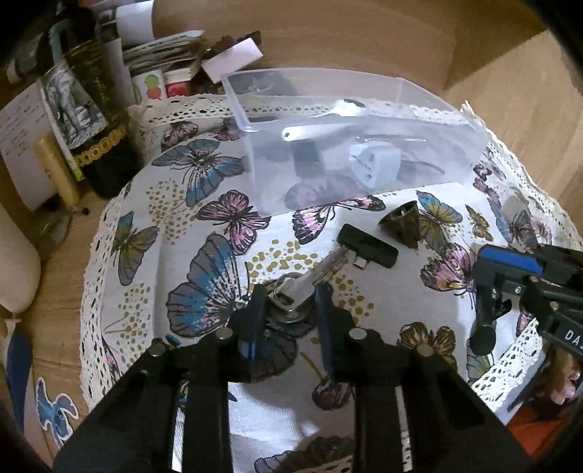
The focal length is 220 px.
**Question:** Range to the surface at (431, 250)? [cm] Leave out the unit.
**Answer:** 15

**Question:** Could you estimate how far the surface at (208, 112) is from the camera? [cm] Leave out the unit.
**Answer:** 22

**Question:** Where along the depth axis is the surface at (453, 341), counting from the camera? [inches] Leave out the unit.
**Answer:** 4

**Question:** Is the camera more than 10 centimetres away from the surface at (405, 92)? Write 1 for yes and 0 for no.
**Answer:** 1

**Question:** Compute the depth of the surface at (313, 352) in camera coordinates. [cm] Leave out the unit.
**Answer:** 11

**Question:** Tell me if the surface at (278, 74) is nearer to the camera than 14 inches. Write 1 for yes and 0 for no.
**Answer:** 1

